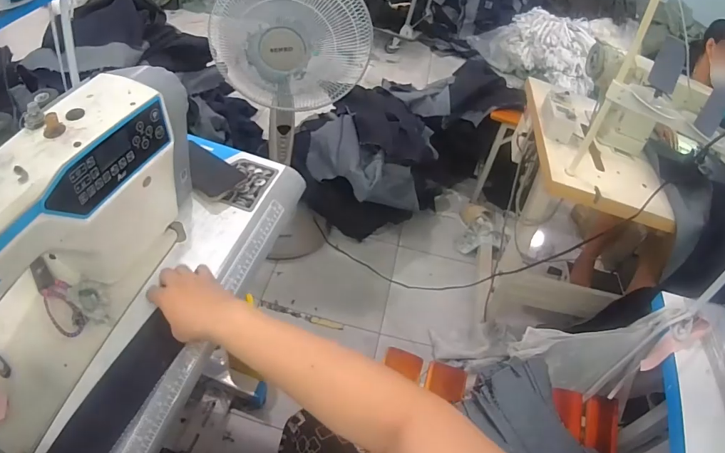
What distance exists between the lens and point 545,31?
8.185ft

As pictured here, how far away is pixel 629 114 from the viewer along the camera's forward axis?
92.9cm

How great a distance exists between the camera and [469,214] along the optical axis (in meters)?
1.64

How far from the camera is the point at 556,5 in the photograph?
2.51 m

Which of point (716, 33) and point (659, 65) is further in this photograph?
point (716, 33)

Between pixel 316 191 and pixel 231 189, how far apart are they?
0.78 m

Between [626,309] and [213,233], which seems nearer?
[213,233]

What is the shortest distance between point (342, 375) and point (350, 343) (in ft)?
3.14

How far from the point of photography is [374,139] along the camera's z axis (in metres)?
1.38

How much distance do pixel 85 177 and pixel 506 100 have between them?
1.42 m

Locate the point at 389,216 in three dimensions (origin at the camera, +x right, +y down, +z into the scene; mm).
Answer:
(93, -35, 1515)

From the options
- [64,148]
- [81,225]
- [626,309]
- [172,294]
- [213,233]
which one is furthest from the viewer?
[626,309]

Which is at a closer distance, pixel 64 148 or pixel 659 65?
pixel 64 148

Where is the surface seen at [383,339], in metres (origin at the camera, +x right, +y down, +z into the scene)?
(0.065, 0.345, 1.306)

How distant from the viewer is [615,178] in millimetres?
877

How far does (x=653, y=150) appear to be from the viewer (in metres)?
0.96

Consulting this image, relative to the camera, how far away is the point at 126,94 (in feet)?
1.44

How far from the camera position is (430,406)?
354mm

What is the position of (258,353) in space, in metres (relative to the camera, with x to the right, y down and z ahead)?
(-0.097, 0.122, 0.398)

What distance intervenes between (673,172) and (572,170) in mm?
300

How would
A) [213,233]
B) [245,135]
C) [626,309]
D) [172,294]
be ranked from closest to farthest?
[172,294] → [213,233] → [626,309] → [245,135]

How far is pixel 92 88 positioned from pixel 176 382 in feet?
1.19

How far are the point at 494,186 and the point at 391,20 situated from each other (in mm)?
1269
